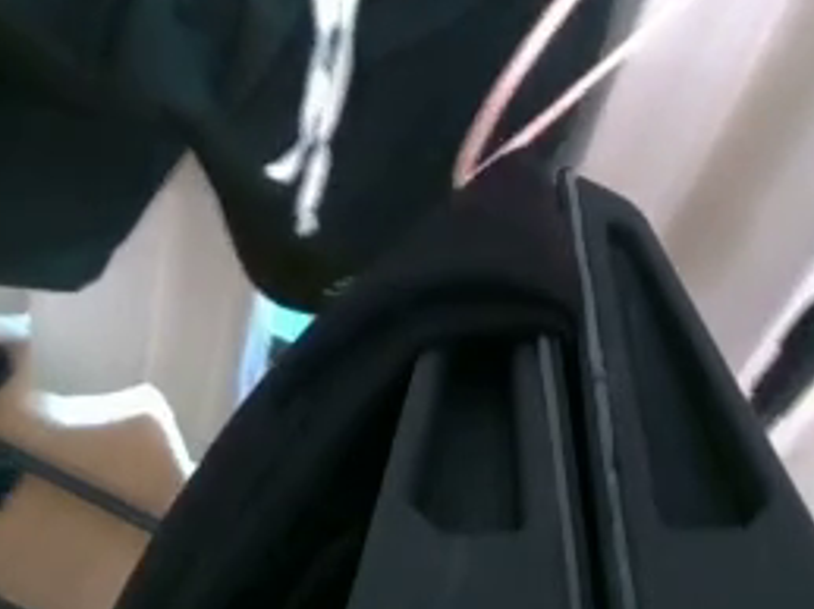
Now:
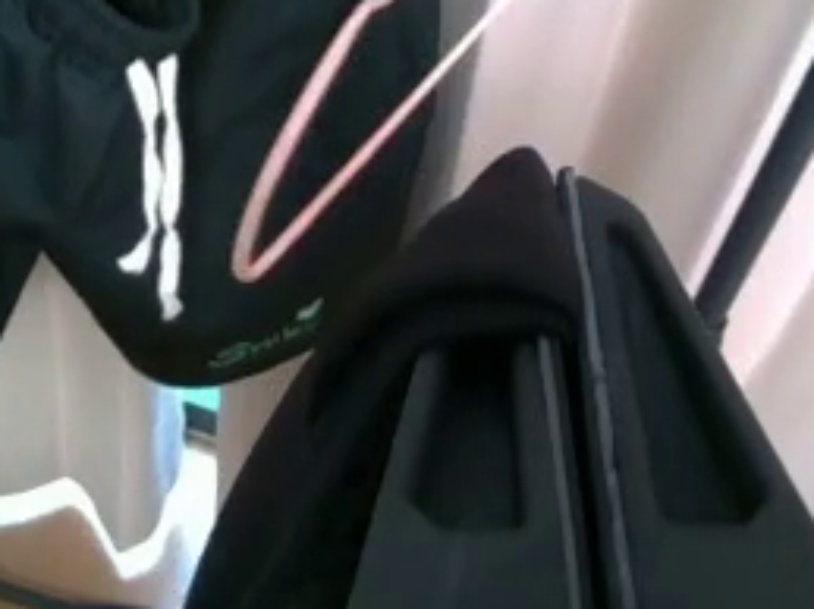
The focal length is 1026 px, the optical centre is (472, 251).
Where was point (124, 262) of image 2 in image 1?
[271, 169]
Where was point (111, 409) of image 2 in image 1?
[211, 322]
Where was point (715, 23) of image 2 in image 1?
out of view
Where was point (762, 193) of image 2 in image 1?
out of view
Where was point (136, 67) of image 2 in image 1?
out of view
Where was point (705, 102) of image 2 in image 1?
out of view
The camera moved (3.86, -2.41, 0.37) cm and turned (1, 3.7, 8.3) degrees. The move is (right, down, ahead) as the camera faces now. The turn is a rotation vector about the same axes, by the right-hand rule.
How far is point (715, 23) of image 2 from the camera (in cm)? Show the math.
In image 1: out of view, so can't triangulate
Depth by eye: about 68.3 cm
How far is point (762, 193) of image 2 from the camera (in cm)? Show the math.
In image 1: out of view, so can't triangulate
Depth by eye: about 48.9 cm
